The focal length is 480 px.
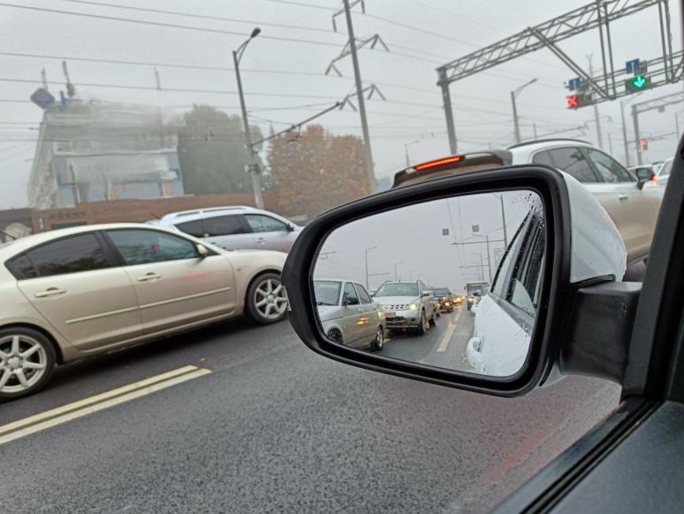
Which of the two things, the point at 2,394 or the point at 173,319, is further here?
the point at 173,319

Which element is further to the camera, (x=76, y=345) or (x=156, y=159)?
(x=156, y=159)

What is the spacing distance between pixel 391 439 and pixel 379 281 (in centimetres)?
206

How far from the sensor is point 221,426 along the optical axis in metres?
3.21

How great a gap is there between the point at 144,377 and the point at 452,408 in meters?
2.93

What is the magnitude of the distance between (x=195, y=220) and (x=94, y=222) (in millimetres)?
30338

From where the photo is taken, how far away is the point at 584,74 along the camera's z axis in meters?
2.80

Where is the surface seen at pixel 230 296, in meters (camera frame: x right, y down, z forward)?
(-1.39, 0.49, 5.95)

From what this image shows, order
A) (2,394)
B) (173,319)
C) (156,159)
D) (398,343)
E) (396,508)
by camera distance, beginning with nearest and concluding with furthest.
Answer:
(398,343)
(396,508)
(2,394)
(173,319)
(156,159)

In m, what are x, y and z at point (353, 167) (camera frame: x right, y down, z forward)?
(1.22, -9.24, 49.49)

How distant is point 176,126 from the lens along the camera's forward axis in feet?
216

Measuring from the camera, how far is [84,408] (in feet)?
12.6

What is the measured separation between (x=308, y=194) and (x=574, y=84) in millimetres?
43493

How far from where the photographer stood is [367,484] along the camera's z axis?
237cm

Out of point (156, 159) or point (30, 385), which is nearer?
point (30, 385)

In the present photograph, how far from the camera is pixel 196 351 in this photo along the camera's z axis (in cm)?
525

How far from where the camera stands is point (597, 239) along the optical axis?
85cm

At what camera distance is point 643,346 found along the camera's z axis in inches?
30.8

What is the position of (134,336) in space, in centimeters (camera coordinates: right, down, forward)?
(-222, 85, 510)

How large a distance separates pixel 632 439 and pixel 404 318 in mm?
449

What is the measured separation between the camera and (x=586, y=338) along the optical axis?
2.59ft

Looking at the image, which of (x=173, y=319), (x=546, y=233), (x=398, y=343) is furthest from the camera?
(x=173, y=319)

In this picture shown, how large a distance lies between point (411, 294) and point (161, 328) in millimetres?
4873
